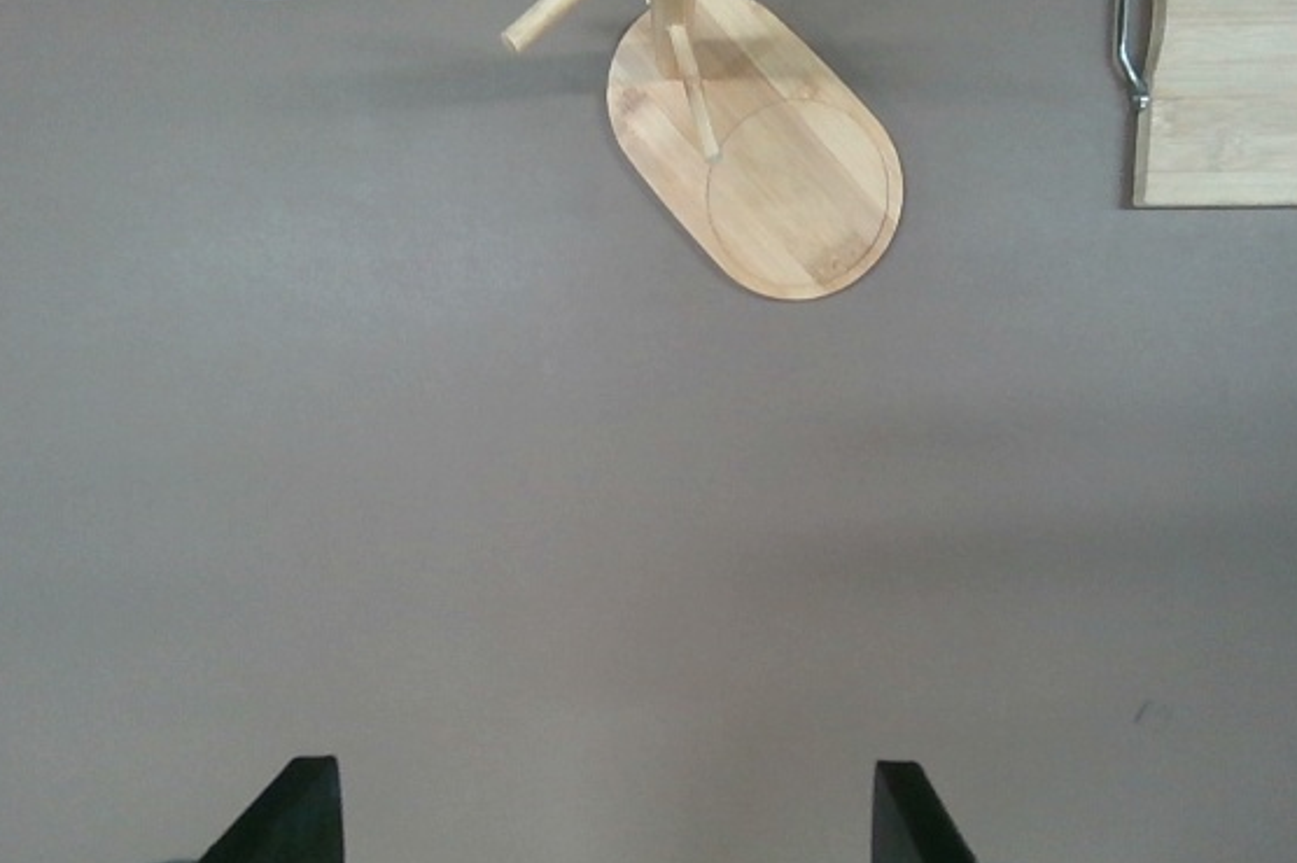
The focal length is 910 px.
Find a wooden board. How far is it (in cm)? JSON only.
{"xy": [798, 206], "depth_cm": 59.4}
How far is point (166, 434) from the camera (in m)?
0.631
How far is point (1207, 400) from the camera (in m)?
0.622
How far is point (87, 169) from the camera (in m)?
0.602
